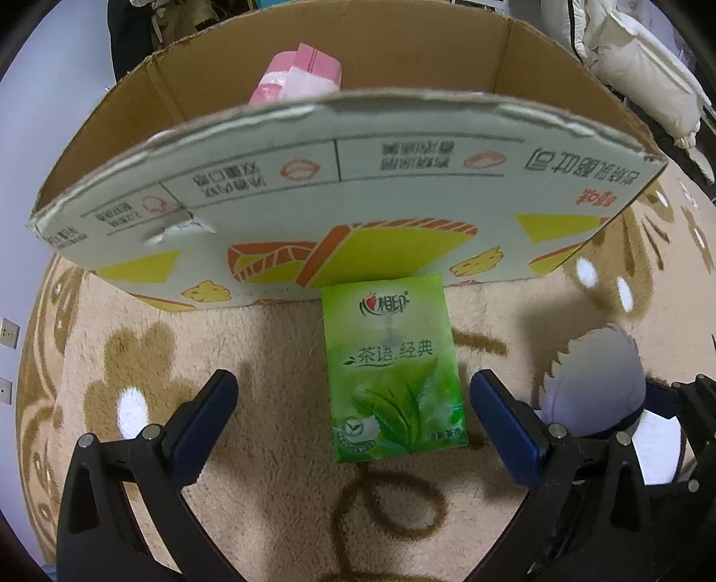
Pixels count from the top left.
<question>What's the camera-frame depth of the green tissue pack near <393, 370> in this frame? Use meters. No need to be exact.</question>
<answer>0.10 m</answer>
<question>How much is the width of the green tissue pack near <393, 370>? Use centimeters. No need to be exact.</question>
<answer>5 cm</answer>
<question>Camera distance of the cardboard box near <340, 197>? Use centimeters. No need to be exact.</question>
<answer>7 cm</answer>
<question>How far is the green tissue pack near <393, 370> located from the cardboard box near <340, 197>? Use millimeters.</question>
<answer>66 mm</answer>
